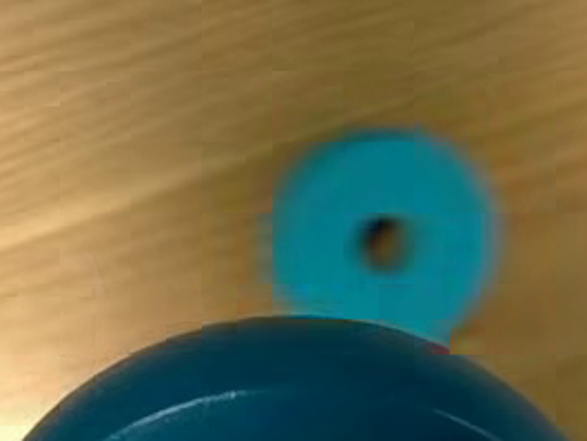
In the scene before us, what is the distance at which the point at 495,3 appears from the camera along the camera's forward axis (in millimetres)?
257

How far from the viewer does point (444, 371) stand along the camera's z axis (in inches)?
2.87

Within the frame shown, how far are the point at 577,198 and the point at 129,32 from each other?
137 millimetres

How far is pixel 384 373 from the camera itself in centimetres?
7.0

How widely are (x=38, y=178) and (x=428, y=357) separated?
18.2 cm

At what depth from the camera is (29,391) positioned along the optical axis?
235 mm

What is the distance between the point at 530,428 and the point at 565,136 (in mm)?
202

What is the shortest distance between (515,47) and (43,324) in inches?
6.12

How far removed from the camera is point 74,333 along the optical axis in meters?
0.237

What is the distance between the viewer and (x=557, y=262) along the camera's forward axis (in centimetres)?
26.0

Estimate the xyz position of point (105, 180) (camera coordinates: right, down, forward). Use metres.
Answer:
(-0.052, -0.010, 0.239)

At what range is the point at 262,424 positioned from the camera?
0.223 ft

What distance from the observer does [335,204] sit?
0.230m

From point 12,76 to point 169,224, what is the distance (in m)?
0.057

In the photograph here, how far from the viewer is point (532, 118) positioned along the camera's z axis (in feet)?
0.848

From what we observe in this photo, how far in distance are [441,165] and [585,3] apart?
2.82 inches

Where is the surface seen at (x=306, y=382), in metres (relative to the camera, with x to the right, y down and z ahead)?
(0.001, 0.013, 0.068)

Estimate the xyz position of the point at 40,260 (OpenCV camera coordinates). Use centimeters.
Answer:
(-6.9, 1.1, 23.6)
